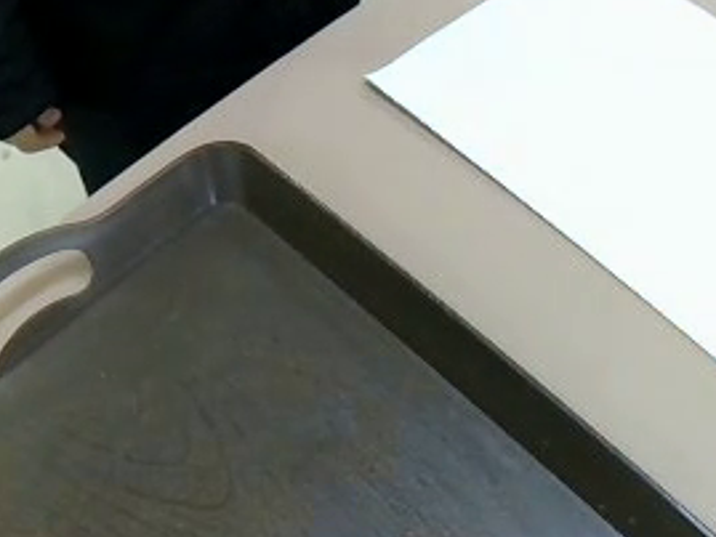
(1) Which is the far one, the spot at pixel (22, 171) or the spot at pixel (496, 208)?
A) the spot at pixel (496, 208) B) the spot at pixel (22, 171)
Solution: B
(2) is the camera less than 0.8 m away from the spot at pixel (701, 392)
A) No B) Yes
Solution: B
(3) Tell me how far into the scene the spot at pixel (397, 360) sits, measured from the camera.
A) 0.434 m B) 0.256 m
Solution: A
(4) What's the range from the camera to the spot at pixel (453, 283)?
A) 0.682 m B) 0.466 m
Solution: B
(5) depth from camera for the spot at pixel (512, 150)
A) 0.512 m B) 0.305 m
Solution: A
(6) Would you say the spot at pixel (179, 424) lies more than 0.9 m from where the camera is?
A) Yes B) No
Solution: B
(7) Give an estimate of the distance between the spot at pixel (701, 392) and the spot at pixel (22, 171).
A) 0.875 m B) 1.531 m
Solution: B
